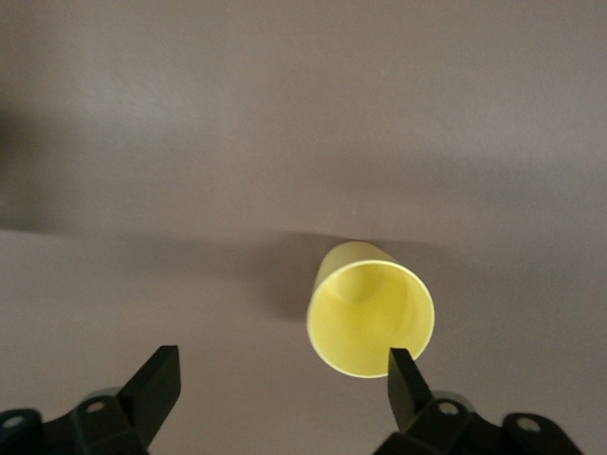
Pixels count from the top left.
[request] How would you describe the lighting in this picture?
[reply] Dim and uneven, with soft shadows
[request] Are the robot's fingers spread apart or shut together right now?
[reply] Spread apart, open
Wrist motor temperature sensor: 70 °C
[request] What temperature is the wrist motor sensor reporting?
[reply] The wrist motor sensor reports 70 °C.
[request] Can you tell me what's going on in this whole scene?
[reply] A yellow cup sits on a plain, greyish-brown surface, with its open end visible to the camera. Two black gripper fingers reach in from the bottom edge, one of them overlapping the cup's rim in the view. Soft shadows fall across the otherwise bare surface.
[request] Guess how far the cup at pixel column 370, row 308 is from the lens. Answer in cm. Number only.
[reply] 28.5
